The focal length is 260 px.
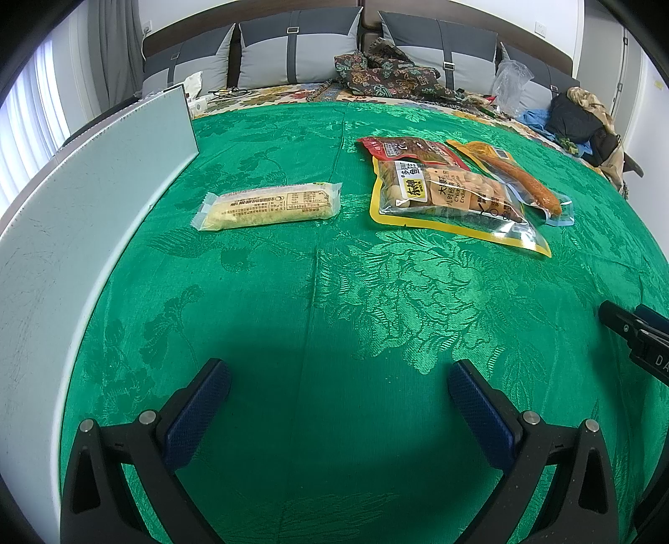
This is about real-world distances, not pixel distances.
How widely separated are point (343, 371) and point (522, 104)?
54.18 inches

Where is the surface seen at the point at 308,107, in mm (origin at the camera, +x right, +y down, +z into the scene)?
(-48, -299, 352)

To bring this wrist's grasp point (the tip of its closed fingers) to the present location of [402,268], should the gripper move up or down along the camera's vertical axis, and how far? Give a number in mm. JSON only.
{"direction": "up", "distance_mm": 45}

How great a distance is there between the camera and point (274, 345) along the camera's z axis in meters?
0.118

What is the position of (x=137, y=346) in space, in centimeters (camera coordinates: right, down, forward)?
(-11.5, 3.4, 11.3)

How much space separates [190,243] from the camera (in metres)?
0.159

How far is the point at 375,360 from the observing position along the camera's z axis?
0.372ft

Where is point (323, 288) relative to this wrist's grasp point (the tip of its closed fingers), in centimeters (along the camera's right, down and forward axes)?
(-0.7, -3.4, 0.6)

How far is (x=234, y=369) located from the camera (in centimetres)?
11.0

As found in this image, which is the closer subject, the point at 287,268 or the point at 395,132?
the point at 287,268

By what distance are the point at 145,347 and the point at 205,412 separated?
0.223 feet

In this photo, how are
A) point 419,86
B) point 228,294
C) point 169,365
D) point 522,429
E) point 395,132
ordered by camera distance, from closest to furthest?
point 522,429 → point 169,365 → point 228,294 → point 395,132 → point 419,86

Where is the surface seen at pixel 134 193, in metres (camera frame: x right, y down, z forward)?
(-0.179, -0.082, 0.164)

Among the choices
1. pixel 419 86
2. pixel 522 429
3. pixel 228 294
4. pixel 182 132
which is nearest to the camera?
pixel 522 429

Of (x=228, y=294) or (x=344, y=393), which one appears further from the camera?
(x=228, y=294)

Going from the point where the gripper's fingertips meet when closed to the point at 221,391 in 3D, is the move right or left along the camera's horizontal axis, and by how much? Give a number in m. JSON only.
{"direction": "left", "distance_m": 0.049}

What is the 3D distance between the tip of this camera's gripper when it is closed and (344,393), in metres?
0.029

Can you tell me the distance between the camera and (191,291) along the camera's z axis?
0.136 meters

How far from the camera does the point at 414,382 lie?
107mm

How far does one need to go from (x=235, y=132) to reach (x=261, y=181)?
173 mm

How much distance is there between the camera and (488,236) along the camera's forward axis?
159 millimetres

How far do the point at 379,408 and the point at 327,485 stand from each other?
40mm

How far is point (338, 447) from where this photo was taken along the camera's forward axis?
0.091 m

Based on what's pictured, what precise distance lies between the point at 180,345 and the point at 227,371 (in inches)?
1.43

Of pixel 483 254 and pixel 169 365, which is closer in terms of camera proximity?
pixel 169 365

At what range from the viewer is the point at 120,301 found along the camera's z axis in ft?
0.427

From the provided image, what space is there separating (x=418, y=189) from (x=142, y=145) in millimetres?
239
